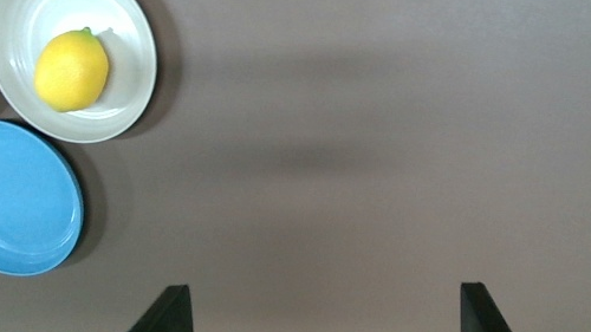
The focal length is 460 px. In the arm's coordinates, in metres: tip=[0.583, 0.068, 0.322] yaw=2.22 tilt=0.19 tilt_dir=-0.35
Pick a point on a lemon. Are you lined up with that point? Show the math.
Lemon: at (72, 67)
Where the gripper would land: (393, 113)
Gap right in the picture ~ -0.314 m
Gap up in the picture ~ 0.053 m
Picture right, in the arm's axes = (cos(yaw), sin(yaw)) = (cos(2.22), sin(2.22)) = (-0.605, 0.797)
Picture up, in the arm's axes = (-sin(yaw), cos(yaw)) = (-0.797, -0.605)
Move = gap right * picture right + gap up * picture up = -0.314 * (-0.605, 0.797) + 0.053 * (-0.797, -0.605) = (0.148, -0.282) m
Target = tip + move = (0.583, 0.068) + (0.148, -0.282) = (0.731, -0.214) m
Distance to move = sqrt(0.148**2 + (-0.282)**2) = 0.318 m
Lined up (within 0.02 m)? 0.318 >= 0.02, so no
